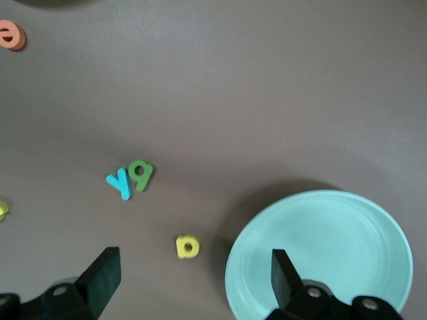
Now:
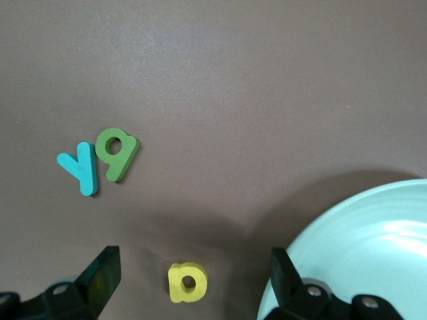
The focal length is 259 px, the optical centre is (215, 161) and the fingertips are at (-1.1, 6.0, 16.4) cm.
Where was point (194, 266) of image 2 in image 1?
[191, 236]
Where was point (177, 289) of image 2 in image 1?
[181, 250]
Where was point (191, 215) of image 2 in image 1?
[188, 208]
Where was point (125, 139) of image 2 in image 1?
[146, 166]
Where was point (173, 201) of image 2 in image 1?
[177, 200]
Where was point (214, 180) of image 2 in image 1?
[201, 187]
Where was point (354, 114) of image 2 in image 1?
[288, 146]
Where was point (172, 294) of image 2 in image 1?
[179, 253]
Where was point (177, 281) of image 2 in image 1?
[181, 246]
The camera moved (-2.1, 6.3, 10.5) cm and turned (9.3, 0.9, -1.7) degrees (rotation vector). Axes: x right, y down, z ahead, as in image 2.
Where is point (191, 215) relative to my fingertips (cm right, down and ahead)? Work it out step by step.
Match in image 1: (188, 208)
Lens distortion: small
With the camera's turn undone = (188, 208) rotated by (-9.3, -0.9, 1.7) degrees = (180, 252)
Parallax in y = 252 - 215 = 37 px
Pixels from centre = 252 - 161 = 91 px
Depth = (focal length * move down - pixels from centre * move ahead) / parallax = (259 * 6.3 - 91 * 10.5) / 37 = (1631.7 - 955.5) / 37 = 676.2 / 37 = 18.3 cm
Right of the camera = (x - centre x) * depth / focal length = (191 - 215) * 18.3 / 259 = -1.7 cm
Down from the camera = (y - centre y) * depth / focal length = (215 - 161) * 18.3 / 259 = 3.8 cm
Offset = (right, down, depth) - fingertips = (-1.7, 3.8, 18.3) - (-1.1, 6.0, 16.4) = (-0.6, -2.2, 1.9) cm
If I closed now, would that point be between the fingertips? no
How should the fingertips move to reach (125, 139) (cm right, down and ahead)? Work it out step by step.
Match in image 1: (146, 166)
Lens distortion: small
With the camera's turn undone = (146, 166) rotated by (-9.3, -0.9, 1.7) degrees = (140, 206)
Parallax in y = 206 - 139 = 67 px
Pixels from centre = 206 - 161 = 45 px
Depth = (focal length * move down - pixels from centre * move ahead) / parallax = (259 * 6.3 - 45 * 10.5) / 67 = (1631.7 - 472.5) / 67 = 1159.2 / 67 = 17.3 cm
Right of the camera = (x - centre x) * depth / focal length = (125 - 215) * 17.3 / 259 = -6.0 cm
Down from the camera = (y - centre y) * depth / focal length = (139 - 161) * 17.3 / 259 = -1.5 cm
Offset = (right, down, depth) - fingertips = (-6.0, -1.5, 17.3) - (-1.1, 6.0, 16.4) = (-4.9, -7.5, 0.9) cm
If I closed now, would that point be between the fingertips? no
